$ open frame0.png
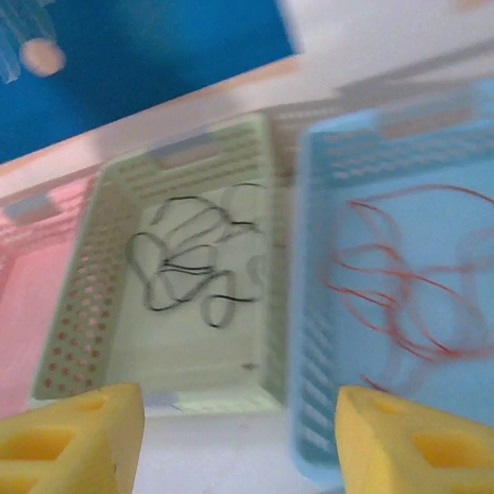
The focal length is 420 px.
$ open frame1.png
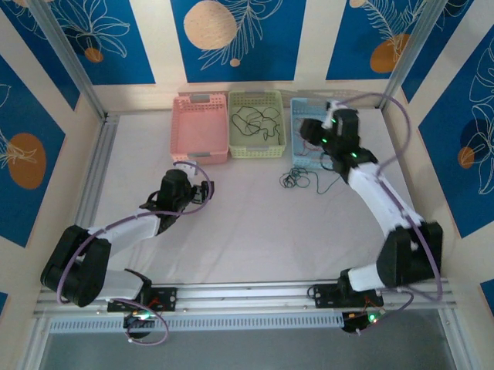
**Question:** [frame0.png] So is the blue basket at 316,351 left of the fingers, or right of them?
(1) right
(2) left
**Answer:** (1) right

